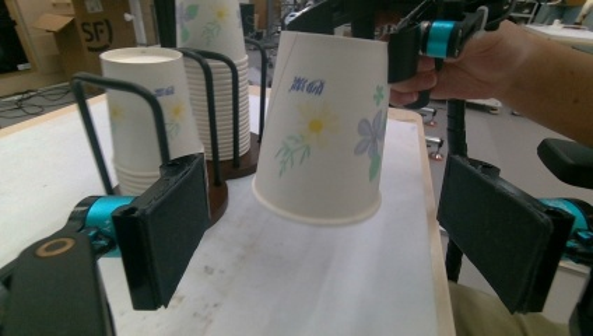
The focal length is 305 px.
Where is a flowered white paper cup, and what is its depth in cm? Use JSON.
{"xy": [322, 133], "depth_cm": 13.2}
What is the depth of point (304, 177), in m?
0.138
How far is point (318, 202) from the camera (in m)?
0.140
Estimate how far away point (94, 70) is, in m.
2.271
